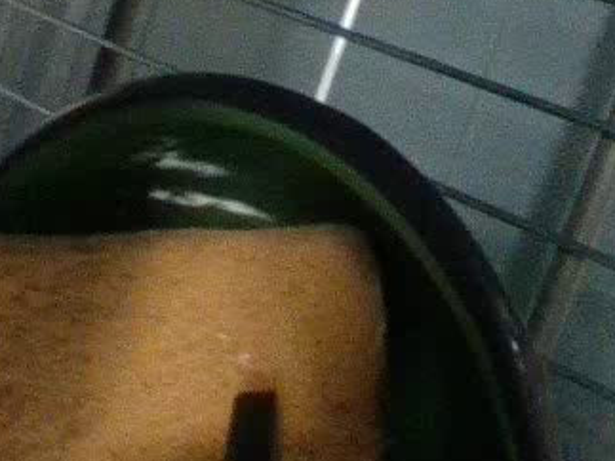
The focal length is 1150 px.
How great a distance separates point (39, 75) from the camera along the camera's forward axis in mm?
353

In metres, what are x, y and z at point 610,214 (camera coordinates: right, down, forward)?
(0.065, -0.003, 0.247)

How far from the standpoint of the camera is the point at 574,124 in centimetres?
25.3

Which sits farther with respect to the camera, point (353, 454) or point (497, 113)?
point (497, 113)

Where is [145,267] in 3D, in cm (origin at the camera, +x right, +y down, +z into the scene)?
(-3.2, 0.7, 23.2)

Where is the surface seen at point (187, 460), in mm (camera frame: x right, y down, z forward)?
(-23, 43, 219)

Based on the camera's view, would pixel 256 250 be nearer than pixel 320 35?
Yes

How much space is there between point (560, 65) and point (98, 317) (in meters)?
0.115

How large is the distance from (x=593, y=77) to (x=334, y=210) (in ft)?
0.230

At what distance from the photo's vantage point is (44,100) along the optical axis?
35.1 cm

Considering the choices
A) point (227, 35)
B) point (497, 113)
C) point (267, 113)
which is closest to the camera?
point (267, 113)

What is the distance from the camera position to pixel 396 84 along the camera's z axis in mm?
282

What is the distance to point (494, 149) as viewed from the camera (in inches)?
10.37

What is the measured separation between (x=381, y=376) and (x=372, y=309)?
13mm

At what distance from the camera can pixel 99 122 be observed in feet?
0.779

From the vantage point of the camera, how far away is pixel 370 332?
22.0 cm

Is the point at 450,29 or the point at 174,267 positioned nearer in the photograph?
the point at 174,267

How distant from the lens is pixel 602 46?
25.1cm

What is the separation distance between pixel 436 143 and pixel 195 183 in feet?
0.212

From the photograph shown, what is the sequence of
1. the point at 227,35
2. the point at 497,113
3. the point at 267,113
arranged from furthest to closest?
the point at 227,35, the point at 497,113, the point at 267,113

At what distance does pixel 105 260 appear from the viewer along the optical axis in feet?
0.768

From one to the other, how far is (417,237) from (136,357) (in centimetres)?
6.6
